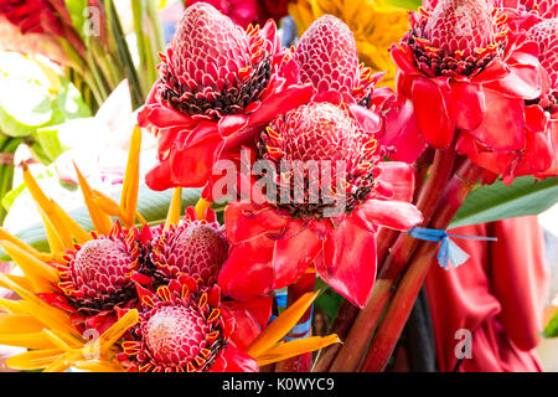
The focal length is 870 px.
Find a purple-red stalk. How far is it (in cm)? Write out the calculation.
Pixel: (380, 252)
Edges: (318, 371), (432, 150)
Apparent span = √((432 - 318)² + (371 - 150)²) = 249 px
Physical span ≈ 28.2 cm
Distance from the camera = focal length × physical span / apparent span = 870 × 28.2 / 249 = 98.5 cm
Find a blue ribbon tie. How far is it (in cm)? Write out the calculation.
Pixel: (447, 245)
Edges: (407, 232), (496, 240)
Apparent span = √((496 - 407)² + (240 - 232)²) = 89 px
Physical span ≈ 9.5 cm
Distance from the camera = focal length × physical span / apparent span = 870 × 9.5 / 89 = 92.9 cm
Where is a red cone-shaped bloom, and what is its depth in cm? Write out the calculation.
Pixel: (310, 214)
Edges: (246, 298), (372, 132)
Apparent span = √((372 - 246)² + (298 - 132)²) = 208 px
Physical span ≈ 18.1 cm
Distance from the camera = focal length × physical span / apparent span = 870 × 18.1 / 208 = 75.7 cm
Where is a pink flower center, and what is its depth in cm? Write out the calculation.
Pixel: (320, 158)
Edges: (277, 118), (365, 199)
Apparent span = √((365 - 277)² + (199 - 118)²) = 120 px
Physical span ≈ 10.1 cm
Distance from the camera = focal length × physical span / apparent span = 870 × 10.1 / 120 = 73.2 cm
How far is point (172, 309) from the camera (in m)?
0.780
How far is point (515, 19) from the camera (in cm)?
85.1
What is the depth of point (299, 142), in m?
0.732
